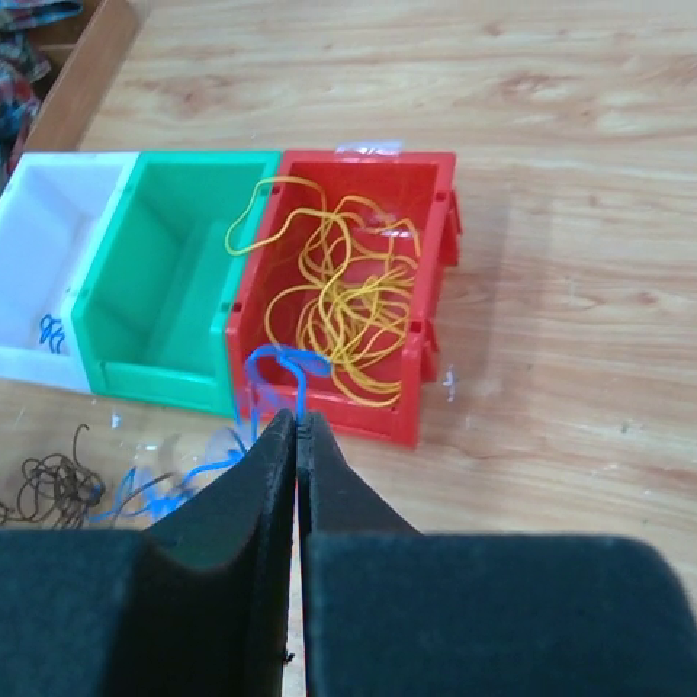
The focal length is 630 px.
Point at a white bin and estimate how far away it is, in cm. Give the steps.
Location: (26, 269)
Endpoints: (12, 378), (58, 154)
Size in pixels = sqrt((58 - 12)^2 + (378 - 154)^2) = 229 px
Actual size ≈ 18.3 cm
Distance = focal length * actual size / size in pixels = 630 * 18.3 / 229 = 50.3 cm
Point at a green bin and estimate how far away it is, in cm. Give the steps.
Location: (150, 312)
Endpoints: (145, 401), (191, 153)
Size in pixels = sqrt((191 - 145)^2 + (401 - 153)^2) = 252 px
Actual size ≈ 18.3 cm
Distance = focal length * actual size / size in pixels = 630 * 18.3 / 252 = 45.8 cm
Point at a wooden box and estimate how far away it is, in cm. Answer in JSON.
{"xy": [82, 42], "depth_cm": 61.6}
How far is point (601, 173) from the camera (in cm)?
44.3
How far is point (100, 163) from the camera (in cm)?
48.7
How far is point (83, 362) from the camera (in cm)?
44.2
